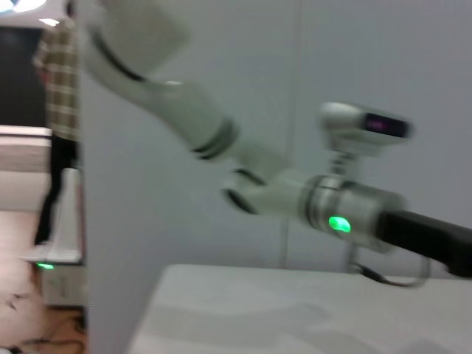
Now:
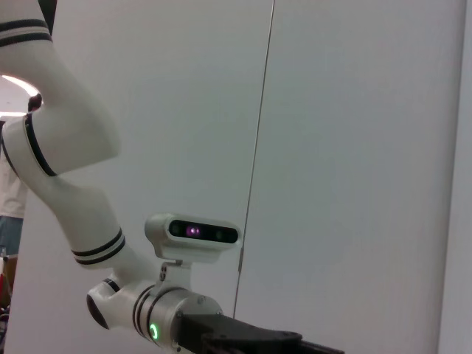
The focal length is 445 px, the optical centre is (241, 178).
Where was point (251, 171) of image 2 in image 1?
[290, 78]
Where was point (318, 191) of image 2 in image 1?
[363, 95]
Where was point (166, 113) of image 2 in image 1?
[197, 21]
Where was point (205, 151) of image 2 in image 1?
[241, 60]
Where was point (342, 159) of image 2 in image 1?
[390, 58]
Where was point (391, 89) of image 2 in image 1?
out of view
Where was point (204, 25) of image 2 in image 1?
out of view
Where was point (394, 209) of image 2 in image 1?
[447, 109]
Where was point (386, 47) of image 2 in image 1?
out of view
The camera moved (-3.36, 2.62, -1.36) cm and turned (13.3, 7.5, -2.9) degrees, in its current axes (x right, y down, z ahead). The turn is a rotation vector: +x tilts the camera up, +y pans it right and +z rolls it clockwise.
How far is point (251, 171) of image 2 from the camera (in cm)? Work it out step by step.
Match in image 1: (290, 78)
Lens distortion: small
Corrected for the turn = (290, 78) rotated by (-13.3, -7.5, 2.9) degrees = (233, 184)
Shift in x = 233 - 251 = -18 px
Pixels from centre = 233 - 241 = -8 px
Depth = (focal length · move right - pixels from centre · move ahead) / shift = (445 · (-3.36) - (-8) · (-1.36)) / (-18) = (-1495.2 - 10.88) / (-18) = -1506.08 / (-18) = 83.7 cm
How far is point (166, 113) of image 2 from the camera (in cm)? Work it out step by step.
Match in image 1: (197, 21)
Lens distortion: small
Corrected for the turn = (197, 21) rotated by (-13.3, -7.5, 2.9) degrees = (146, 125)
Shift in x = 146 - 166 = -20 px
Pixels from centre = 146 - 241 = -95 px
Depth = (focal length · move right - pixels from centre · move ahead) / shift = (445 · (-3.36) - (-95) · (-1.36)) / (-20) = (-1495.2 - 129.2) / (-20) = -1624.4 / (-20) = 81.2 cm
